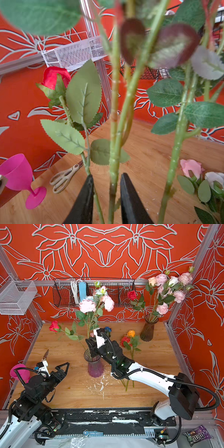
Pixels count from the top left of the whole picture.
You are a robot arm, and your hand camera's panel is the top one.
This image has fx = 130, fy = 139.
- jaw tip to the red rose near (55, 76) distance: 0.176 m.
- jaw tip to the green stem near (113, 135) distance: 0.036 m.
